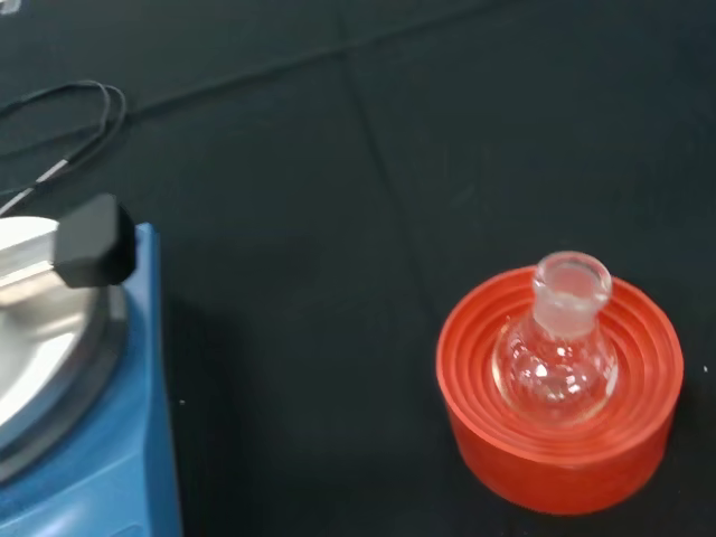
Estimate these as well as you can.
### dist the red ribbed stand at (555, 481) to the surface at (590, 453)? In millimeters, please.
19 millimeters

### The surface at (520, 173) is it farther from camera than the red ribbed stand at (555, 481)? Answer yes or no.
yes

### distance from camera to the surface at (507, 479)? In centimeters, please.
27.5 centimeters

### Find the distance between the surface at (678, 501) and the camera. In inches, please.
11.0 inches

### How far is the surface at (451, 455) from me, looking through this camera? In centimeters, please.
31.3 centimeters

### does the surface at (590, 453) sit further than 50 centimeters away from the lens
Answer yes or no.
no

